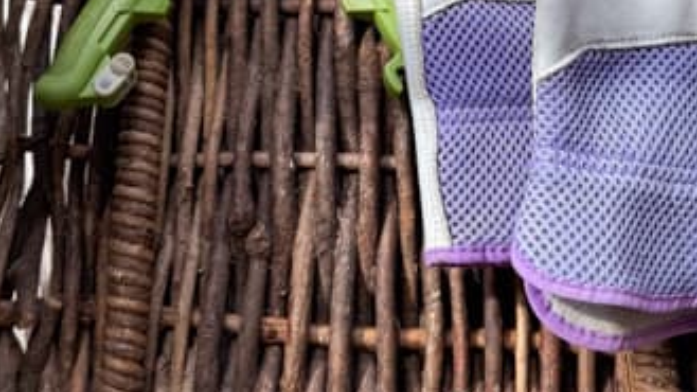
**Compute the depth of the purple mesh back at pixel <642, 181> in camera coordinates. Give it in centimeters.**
Roughly 84.6 cm.

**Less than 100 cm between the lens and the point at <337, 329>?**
Yes.

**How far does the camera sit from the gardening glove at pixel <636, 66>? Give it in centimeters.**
Looks like 86.3 cm.

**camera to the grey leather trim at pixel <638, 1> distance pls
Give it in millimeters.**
Approximately 867 mm.

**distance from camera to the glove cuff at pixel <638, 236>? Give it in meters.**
The depth is 0.835 m.

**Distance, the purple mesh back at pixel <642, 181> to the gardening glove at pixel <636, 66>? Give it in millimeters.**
~44 mm

